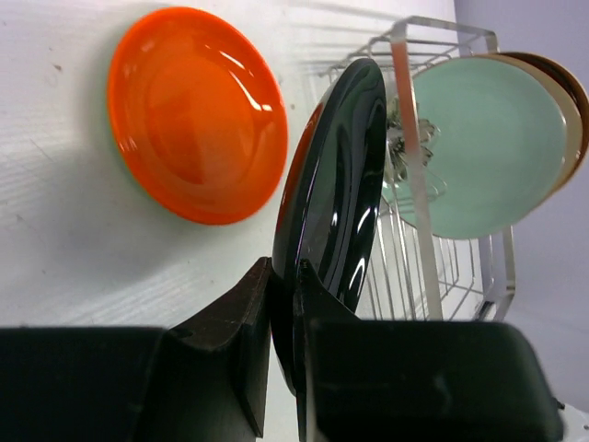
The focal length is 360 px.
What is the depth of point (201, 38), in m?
0.254
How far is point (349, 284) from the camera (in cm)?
21.3
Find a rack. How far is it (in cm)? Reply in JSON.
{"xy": [426, 261], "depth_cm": 33.2}
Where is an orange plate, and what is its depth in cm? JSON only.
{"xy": [197, 110], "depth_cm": 25.9}
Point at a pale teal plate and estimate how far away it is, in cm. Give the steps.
Location: (498, 149)
Edges: (484, 59), (505, 227)
Size in the image = √((505 − 484)² + (227 − 59)²) = 169 px
Actual size ≈ 17.8 cm
Depth = focal length × actual size / size in the image = 360 × 17.8 / 169 = 37.9 cm
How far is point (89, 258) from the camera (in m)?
0.216
